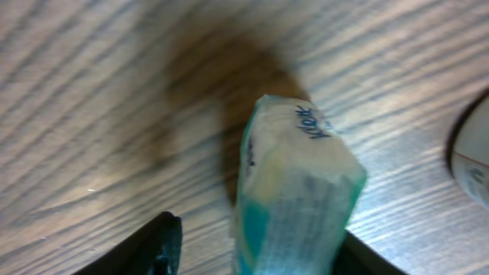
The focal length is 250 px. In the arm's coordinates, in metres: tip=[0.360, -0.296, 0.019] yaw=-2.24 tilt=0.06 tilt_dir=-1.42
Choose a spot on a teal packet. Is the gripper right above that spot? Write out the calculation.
Teal packet: at (302, 175)
Where the gripper would land: (242, 225)
Error right in the image ≈ 0.014 m
Error up in the image ≈ 0.037 m
Image right, in the arm's axes = (cos(yaw), sin(yaw)) = (cos(-2.24), sin(-2.24)) = (-0.620, -0.784)
Image up, in the arm's axes = (-sin(yaw), cos(yaw)) = (0.784, -0.620)
Move = error right · image right + error up · image up = 0.014 · (-0.620, -0.784) + 0.037 · (0.784, -0.620) = (0.020, -0.034) m
Goal = tip + move = (0.360, -0.296) + (0.020, -0.034) = (0.380, -0.330) m
Distance to move = √(0.020² + (-0.034)²) = 0.039 m
Lined up (within 0.02 m)? 0.039 ≥ 0.02, so no
